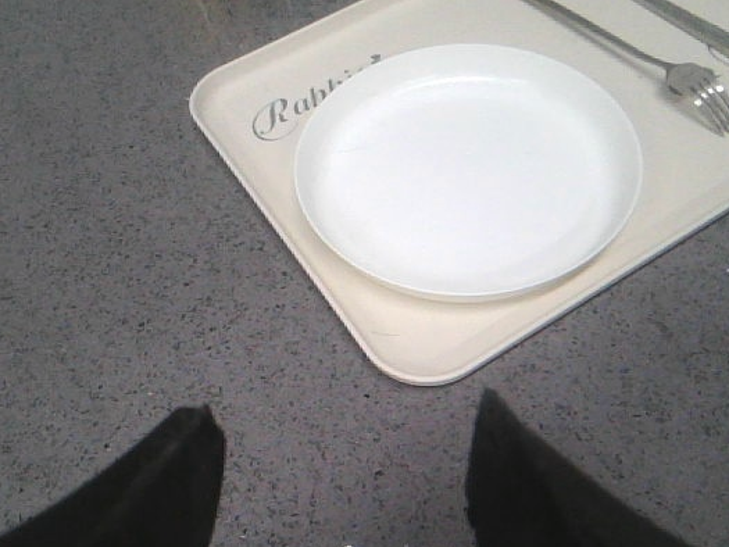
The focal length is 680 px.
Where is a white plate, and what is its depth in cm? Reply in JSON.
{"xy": [465, 172], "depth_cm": 38.4}
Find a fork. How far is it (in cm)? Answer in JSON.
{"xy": [692, 81], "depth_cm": 40.2}
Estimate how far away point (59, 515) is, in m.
0.081
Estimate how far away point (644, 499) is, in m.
0.281
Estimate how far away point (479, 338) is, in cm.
32.7
